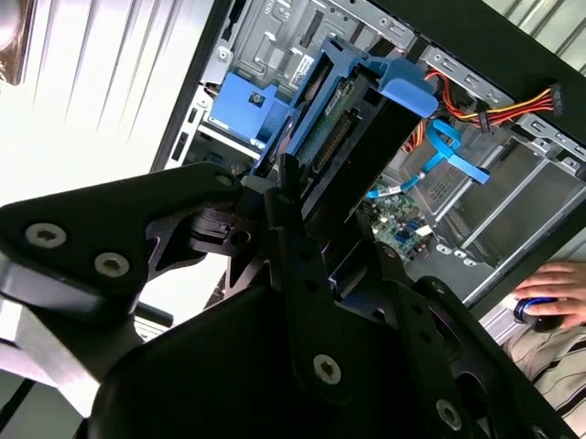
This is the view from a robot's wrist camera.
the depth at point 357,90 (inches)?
5.1 inches
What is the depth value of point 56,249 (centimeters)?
6.5 centimeters
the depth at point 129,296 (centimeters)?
6.6 centimeters
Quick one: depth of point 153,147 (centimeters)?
47.4 centimeters
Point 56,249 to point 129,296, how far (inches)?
0.6 inches
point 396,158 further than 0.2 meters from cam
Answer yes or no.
Yes
